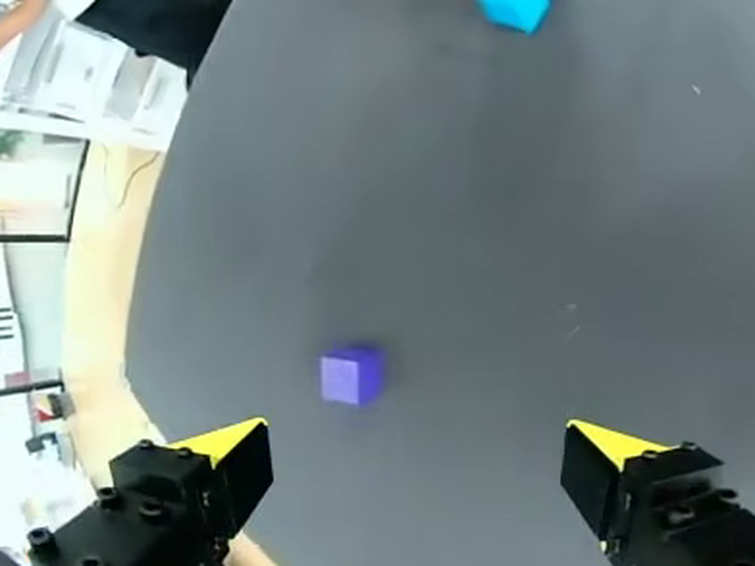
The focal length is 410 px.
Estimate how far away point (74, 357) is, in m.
2.430
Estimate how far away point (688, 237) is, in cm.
18.4
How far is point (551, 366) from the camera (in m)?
0.220
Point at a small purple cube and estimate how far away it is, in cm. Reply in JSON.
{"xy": [353, 366], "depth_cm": 24.3}
